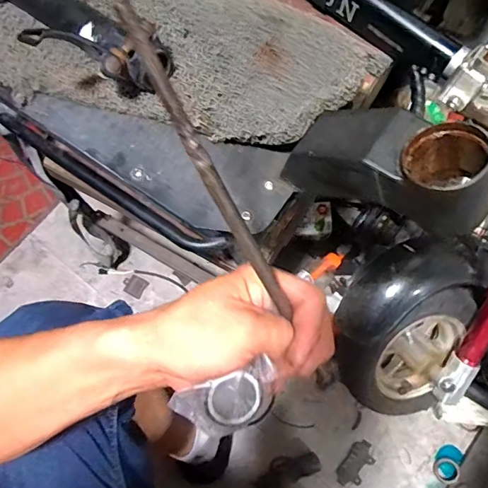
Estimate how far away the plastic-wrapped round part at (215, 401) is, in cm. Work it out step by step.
Endpoints: (170, 409), (273, 365)
Physical size ≈ 7.9 cm
Size in pixels = √((273 − 170)² + (409 − 365)²) = 112 px
Focal length ≈ 460 px
Depth = focal length × physical size ÷ size in pixels = 460 × 7.9 ÷ 112 = 32.4 cm
